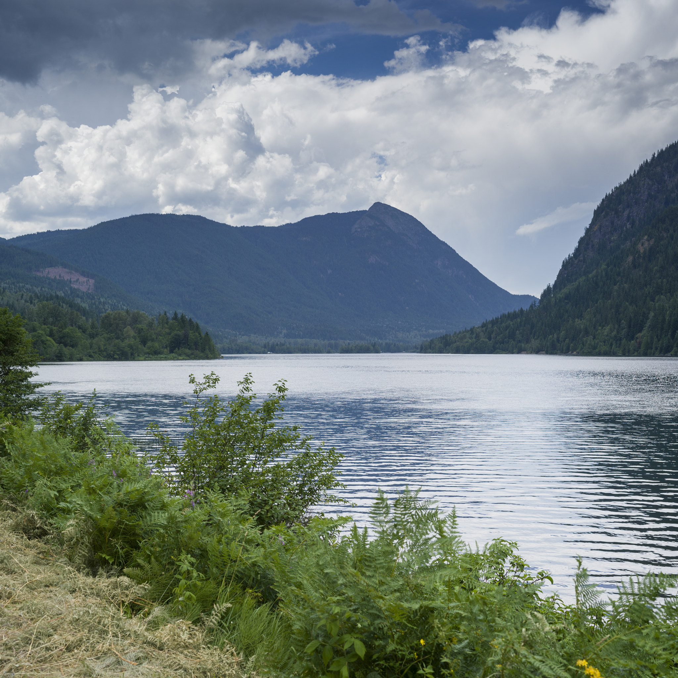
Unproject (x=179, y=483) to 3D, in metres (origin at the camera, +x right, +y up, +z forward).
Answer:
(-3.56, -3.23, 12.35)

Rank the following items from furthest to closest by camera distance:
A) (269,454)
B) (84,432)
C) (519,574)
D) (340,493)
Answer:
(340,493) → (84,432) → (269,454) → (519,574)

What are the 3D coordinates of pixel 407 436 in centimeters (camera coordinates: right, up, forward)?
(470, -672, 3791)

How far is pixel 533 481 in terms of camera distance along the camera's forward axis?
2459 cm

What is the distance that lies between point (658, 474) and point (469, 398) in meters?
38.9

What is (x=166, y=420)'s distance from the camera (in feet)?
143

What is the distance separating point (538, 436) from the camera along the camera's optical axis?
3750 centimetres

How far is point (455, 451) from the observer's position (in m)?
32.2

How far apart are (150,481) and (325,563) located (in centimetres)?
410

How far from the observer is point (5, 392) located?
1007 inches

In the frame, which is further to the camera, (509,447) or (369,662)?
(509,447)

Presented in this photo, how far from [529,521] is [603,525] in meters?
2.31

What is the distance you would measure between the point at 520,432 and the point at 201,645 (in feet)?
124

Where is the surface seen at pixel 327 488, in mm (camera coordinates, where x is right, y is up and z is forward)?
(-276, -3504, 12969)

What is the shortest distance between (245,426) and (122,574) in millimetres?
6949

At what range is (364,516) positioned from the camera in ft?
61.3

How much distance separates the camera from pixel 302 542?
7.54 meters

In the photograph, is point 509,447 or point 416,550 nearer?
point 416,550

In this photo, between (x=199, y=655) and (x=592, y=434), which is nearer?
(x=199, y=655)

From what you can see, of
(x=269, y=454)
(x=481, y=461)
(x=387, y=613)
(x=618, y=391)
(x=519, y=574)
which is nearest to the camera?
(x=387, y=613)

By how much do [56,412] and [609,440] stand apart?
104ft

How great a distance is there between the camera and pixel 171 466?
24469mm

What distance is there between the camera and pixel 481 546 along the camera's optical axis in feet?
52.1
